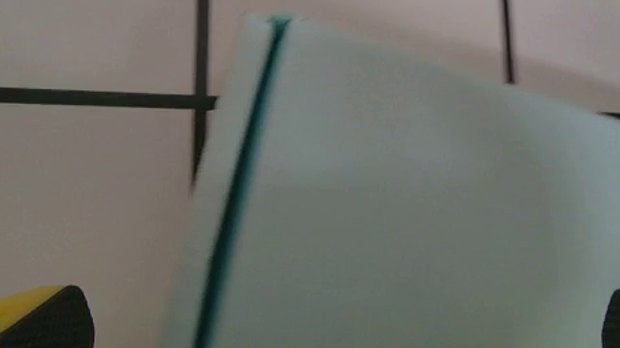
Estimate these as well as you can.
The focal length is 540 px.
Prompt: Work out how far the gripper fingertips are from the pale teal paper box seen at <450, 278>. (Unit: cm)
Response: ~3.5 cm.

